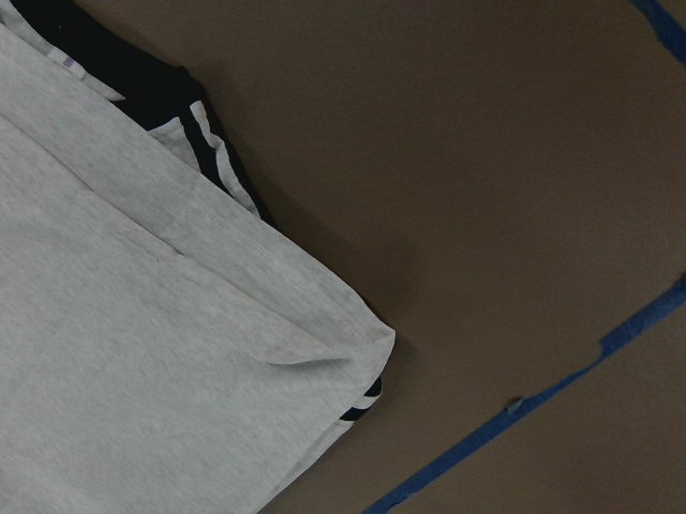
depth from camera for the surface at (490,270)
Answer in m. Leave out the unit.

0.267

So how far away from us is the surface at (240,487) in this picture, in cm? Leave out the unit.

33.4

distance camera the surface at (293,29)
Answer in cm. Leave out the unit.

26.5

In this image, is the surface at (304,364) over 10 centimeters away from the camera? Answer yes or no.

yes

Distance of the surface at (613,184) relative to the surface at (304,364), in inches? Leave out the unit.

7.7

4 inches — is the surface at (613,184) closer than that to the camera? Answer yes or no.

no

